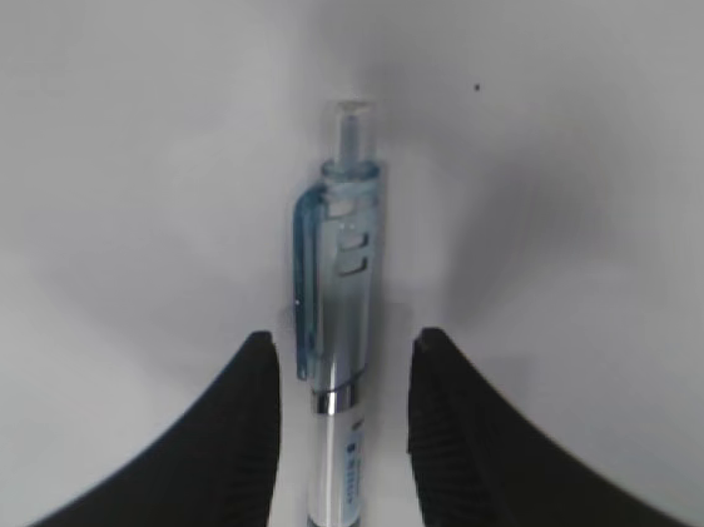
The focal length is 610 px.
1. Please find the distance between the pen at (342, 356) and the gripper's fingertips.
0.3 cm.
